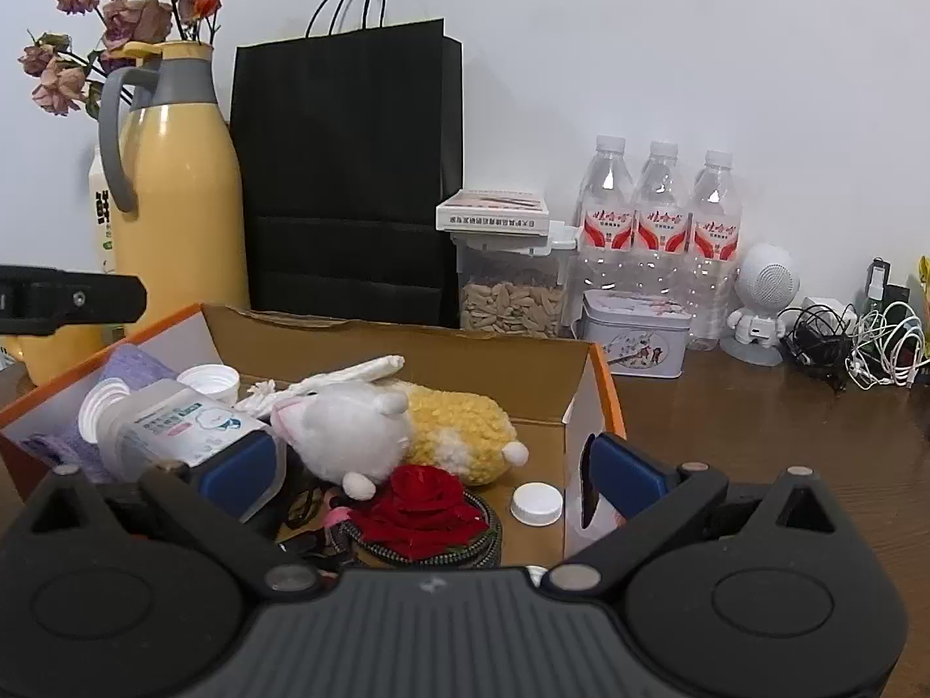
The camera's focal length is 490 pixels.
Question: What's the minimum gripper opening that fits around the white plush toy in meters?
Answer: About 0.054 meters.

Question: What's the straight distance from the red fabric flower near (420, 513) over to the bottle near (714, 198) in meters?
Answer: About 0.451 meters.

